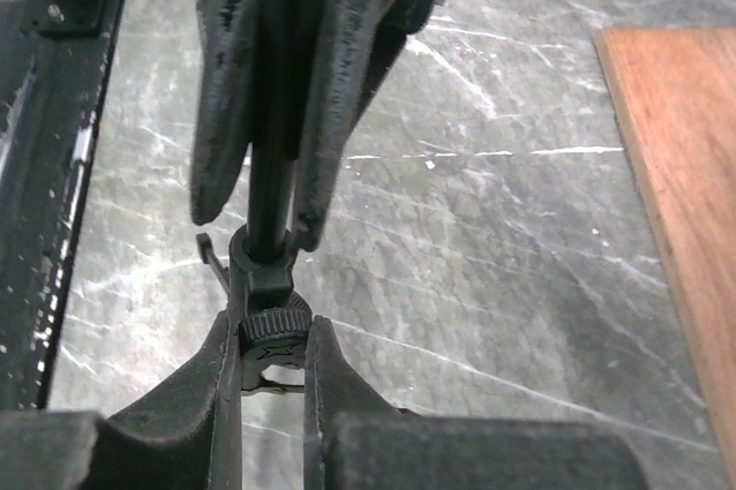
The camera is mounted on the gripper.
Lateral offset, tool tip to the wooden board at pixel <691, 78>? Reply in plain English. For the wooden board at pixel <691, 78>: 308 millimetres to the right.
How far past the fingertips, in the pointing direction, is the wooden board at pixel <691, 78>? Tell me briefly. 277 millimetres along the approach axis.
